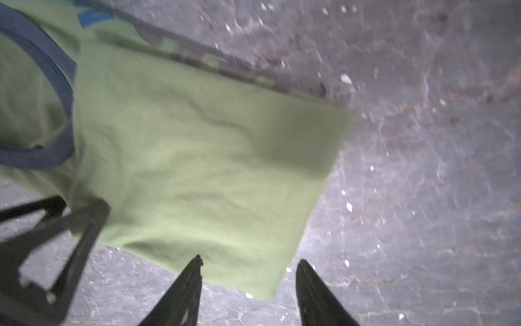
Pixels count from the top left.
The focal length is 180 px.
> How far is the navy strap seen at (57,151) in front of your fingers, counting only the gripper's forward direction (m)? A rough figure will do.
about 0.10 m
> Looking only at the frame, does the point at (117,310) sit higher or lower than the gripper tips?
lower
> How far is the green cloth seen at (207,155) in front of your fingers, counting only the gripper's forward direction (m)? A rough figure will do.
about 0.07 m
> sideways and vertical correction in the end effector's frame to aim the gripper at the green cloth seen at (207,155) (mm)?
37 mm to the left; 27 mm up
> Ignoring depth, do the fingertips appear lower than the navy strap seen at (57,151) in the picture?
yes
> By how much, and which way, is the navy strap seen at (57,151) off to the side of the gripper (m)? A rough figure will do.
0.19 m to the left
